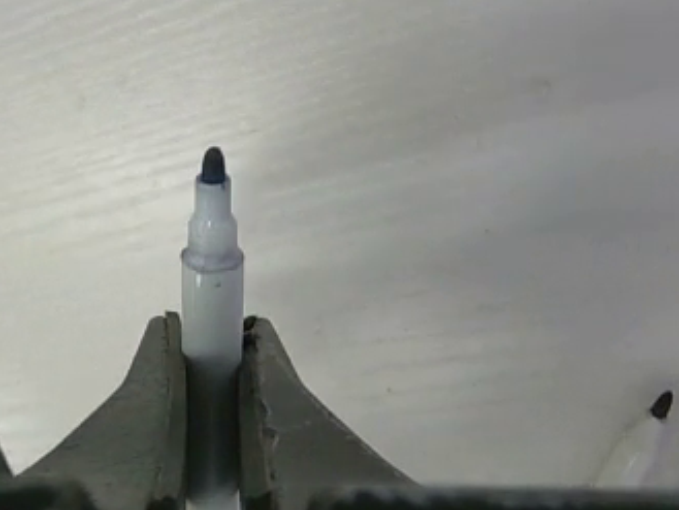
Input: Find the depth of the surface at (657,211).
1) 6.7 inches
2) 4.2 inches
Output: 1)
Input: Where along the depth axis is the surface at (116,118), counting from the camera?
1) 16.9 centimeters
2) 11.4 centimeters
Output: 1)
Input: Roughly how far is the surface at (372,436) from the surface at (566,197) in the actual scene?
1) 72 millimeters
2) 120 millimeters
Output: 1)
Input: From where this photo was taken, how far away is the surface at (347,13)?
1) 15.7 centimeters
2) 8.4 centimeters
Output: 1)
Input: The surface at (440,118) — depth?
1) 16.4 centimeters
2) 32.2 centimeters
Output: 1)
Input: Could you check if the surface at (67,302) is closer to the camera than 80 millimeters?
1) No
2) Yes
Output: 1)
